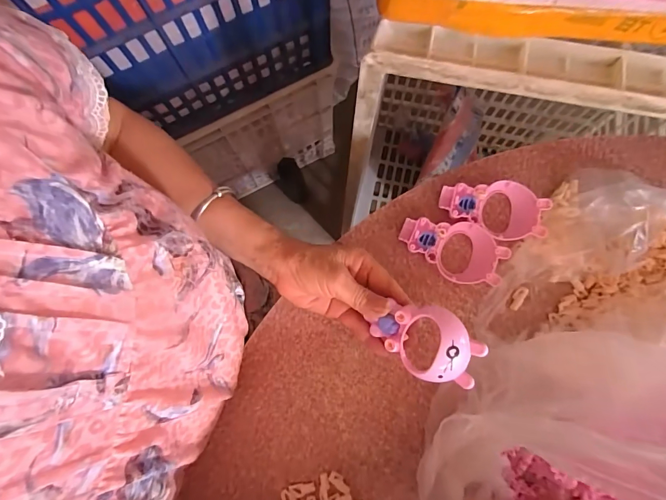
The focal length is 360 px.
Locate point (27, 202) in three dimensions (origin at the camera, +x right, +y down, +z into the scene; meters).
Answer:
(-0.141, -0.022, 0.167)

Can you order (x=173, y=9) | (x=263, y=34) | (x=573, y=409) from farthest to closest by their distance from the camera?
(x=263, y=34) → (x=173, y=9) → (x=573, y=409)

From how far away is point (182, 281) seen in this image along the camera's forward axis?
25.1 cm

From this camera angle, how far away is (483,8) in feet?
0.956

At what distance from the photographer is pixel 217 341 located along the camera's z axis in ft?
1.052

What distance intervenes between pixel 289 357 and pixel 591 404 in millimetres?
265

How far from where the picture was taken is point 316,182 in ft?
3.930

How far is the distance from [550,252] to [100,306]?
0.388m

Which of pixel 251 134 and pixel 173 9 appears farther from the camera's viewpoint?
pixel 251 134

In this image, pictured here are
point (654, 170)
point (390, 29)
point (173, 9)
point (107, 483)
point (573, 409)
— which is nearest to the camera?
point (107, 483)

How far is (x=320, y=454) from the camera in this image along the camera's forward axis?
0.351 meters

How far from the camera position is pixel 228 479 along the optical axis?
35.0cm

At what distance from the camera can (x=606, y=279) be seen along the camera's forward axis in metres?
0.358

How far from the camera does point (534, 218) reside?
0.362 metres

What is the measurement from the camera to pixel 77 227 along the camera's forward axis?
0.188 m

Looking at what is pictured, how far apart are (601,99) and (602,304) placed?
191 millimetres

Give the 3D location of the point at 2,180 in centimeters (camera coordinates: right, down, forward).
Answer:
(-14.6, -3.1, 16.0)

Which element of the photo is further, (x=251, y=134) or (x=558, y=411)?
(x=251, y=134)

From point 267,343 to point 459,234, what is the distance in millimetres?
229

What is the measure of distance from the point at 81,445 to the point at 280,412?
19.3cm

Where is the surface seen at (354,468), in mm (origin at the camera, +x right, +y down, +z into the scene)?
(20, 210, 348)

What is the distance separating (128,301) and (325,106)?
33.40 inches

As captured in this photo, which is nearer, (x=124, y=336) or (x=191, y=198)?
(x=124, y=336)
